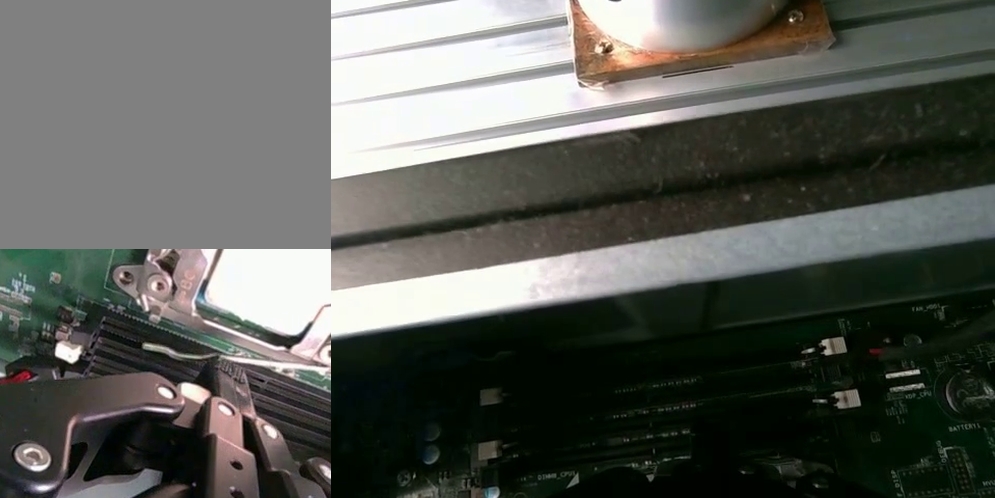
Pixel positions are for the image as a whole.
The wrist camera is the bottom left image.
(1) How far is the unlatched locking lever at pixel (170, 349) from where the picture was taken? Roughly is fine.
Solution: Approx. 17 centimeters.
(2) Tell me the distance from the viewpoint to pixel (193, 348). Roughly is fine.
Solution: Approx. 17 centimeters.
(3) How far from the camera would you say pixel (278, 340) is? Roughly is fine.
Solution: Approx. 15 centimeters.
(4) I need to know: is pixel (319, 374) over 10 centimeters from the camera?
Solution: Yes.
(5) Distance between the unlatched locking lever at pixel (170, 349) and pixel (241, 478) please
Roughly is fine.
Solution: Approx. 9 centimeters.
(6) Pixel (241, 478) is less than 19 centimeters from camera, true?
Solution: Yes.
